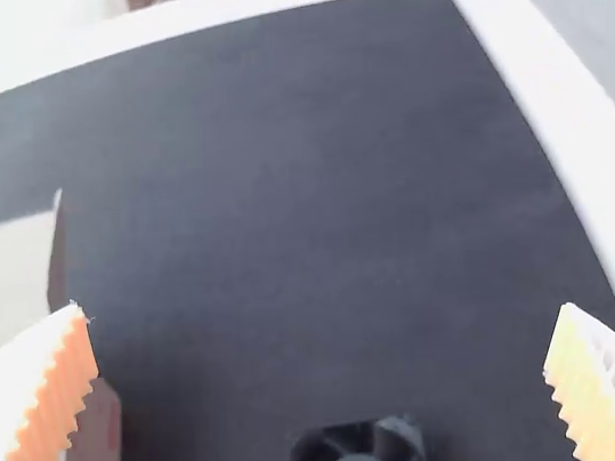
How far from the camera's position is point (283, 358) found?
50.1 centimetres

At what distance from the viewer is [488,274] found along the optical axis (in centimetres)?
51.7

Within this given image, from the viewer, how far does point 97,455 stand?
42.4 centimetres

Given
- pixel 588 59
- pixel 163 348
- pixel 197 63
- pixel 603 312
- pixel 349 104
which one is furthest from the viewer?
pixel 588 59

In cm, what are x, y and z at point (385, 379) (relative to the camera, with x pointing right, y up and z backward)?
(6.0, -11.5, -47.1)

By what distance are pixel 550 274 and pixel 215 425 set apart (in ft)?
1.000

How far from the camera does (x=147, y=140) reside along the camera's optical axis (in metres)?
0.738

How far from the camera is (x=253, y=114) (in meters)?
0.729

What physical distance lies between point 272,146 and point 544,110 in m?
0.311

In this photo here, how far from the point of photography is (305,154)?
0.665 meters

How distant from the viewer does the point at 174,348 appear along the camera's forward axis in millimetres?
528

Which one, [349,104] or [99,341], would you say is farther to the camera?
[349,104]

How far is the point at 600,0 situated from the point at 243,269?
2442 millimetres

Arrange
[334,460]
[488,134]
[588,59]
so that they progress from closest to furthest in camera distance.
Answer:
[334,460], [488,134], [588,59]

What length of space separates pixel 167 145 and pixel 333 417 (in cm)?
40.5

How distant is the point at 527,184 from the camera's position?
0.578 metres

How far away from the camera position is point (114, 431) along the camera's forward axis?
46.8cm

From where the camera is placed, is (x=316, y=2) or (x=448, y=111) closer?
(x=448, y=111)

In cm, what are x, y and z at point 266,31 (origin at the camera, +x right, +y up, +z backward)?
(-5.9, 28.6, -86.4)

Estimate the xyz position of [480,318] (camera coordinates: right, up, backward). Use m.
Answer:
(0.140, -0.072, -0.489)

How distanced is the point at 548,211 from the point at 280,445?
32.0 cm

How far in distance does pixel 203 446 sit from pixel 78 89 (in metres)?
0.618
